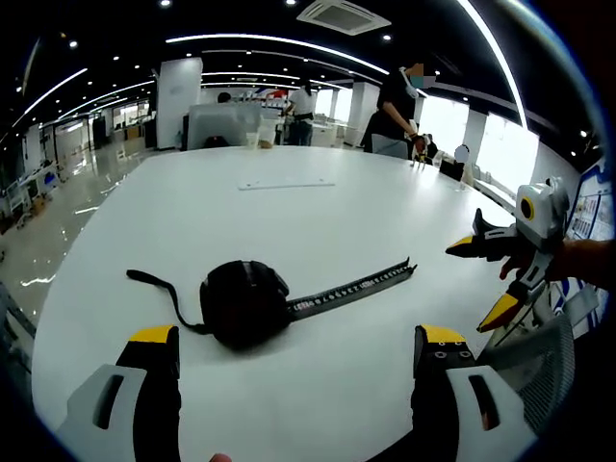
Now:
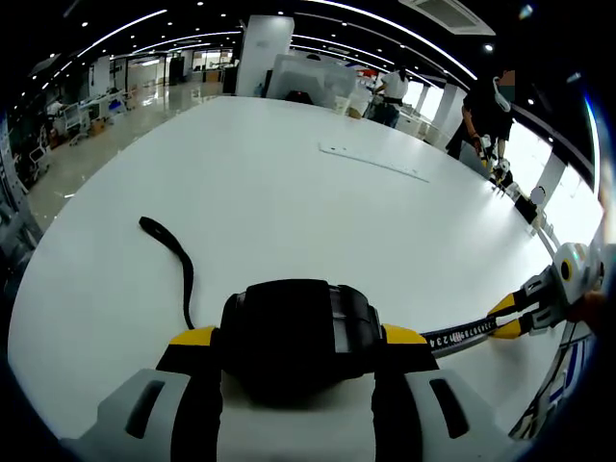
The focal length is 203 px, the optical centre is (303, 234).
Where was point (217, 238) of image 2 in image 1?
[184, 270]
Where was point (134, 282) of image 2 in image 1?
[138, 313]
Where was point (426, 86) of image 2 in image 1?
[336, 90]
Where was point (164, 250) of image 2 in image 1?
[151, 287]
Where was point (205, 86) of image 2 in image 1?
[128, 144]
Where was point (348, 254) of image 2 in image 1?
[272, 256]
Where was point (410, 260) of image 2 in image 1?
[320, 247]
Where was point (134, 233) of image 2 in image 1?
[124, 283]
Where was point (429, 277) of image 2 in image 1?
[339, 254]
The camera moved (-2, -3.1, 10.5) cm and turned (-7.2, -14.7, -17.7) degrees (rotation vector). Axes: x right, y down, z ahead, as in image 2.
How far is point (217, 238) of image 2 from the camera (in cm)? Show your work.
Same point in image 1: (184, 270)
Lens distortion: too large to triangulate
Estimated depth ≈ 19.7 cm
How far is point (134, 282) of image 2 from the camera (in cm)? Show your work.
Same point in image 1: (138, 313)
Lens distortion: too large to triangulate
Estimated depth ≈ 13.6 cm
